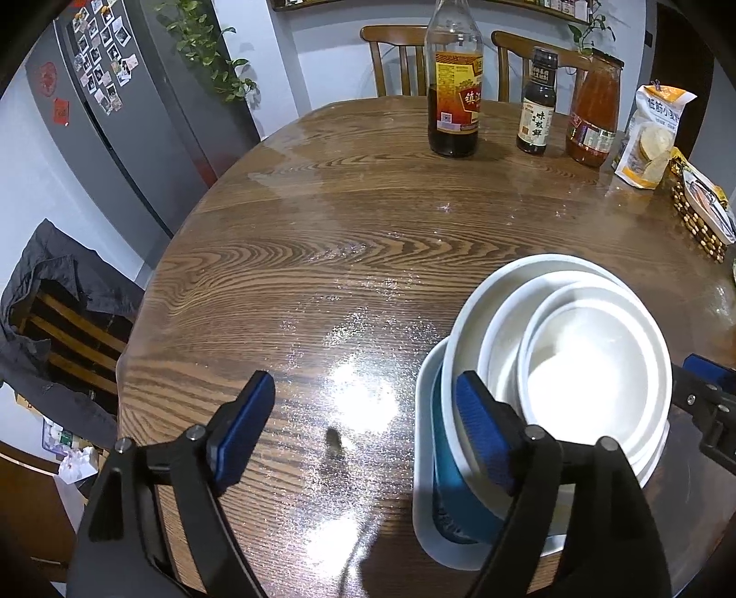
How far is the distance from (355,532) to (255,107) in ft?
4.75

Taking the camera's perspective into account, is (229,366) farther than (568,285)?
Yes

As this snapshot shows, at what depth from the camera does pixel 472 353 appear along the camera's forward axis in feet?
0.39

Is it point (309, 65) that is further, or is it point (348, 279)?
point (309, 65)

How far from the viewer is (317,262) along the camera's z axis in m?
0.24

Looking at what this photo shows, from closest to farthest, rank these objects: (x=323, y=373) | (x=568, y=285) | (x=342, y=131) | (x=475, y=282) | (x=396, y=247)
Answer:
1. (x=568, y=285)
2. (x=323, y=373)
3. (x=475, y=282)
4. (x=396, y=247)
5. (x=342, y=131)

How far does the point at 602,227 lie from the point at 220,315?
0.41 meters

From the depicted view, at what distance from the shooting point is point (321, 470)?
15.4 cm

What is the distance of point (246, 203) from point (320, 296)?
0.18 m

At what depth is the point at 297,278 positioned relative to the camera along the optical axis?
236 mm

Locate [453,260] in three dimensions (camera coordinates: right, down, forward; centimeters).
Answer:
(7.0, -3.4, 22.5)

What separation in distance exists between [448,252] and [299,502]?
0.726 feet

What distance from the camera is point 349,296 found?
0.722ft

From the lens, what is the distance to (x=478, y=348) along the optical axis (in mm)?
119

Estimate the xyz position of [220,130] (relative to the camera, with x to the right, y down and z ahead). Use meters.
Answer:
(-0.626, -0.717, 0.906)

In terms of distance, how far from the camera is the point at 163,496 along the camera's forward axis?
14.2 centimetres

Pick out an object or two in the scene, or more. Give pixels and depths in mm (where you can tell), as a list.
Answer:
- small dark bottle [536, 111]: 248 mm
- dish [708, 206]
- vinegar bottle [453, 92]: 229 mm
- red sauce jar [594, 111]
- clothes-draped chair [46, 299]
- flour bag [649, 138]

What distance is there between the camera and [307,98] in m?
1.10
